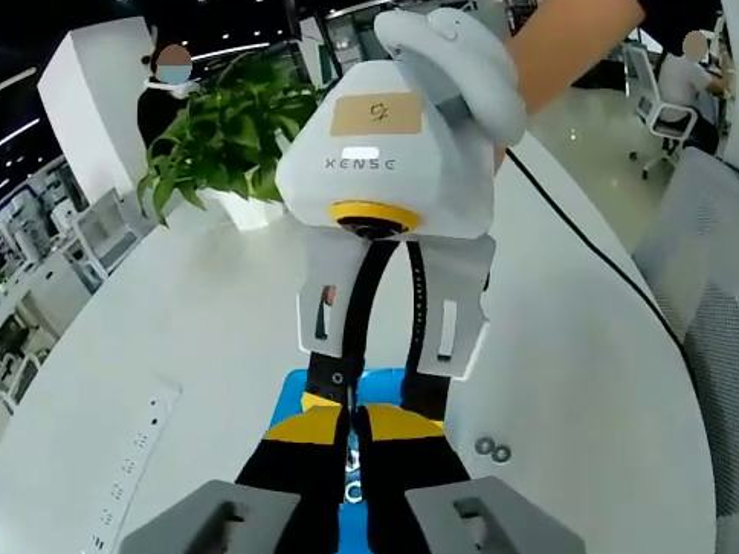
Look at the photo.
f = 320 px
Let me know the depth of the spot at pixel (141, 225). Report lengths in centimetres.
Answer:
about 210.8 centimetres
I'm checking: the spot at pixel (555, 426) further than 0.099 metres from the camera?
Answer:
yes
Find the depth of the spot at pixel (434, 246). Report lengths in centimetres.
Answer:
about 13.5 centimetres
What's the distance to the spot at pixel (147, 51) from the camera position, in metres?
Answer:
about 2.126 metres
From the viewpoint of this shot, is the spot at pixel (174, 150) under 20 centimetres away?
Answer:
no
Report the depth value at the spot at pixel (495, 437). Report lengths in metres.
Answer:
about 0.224 metres
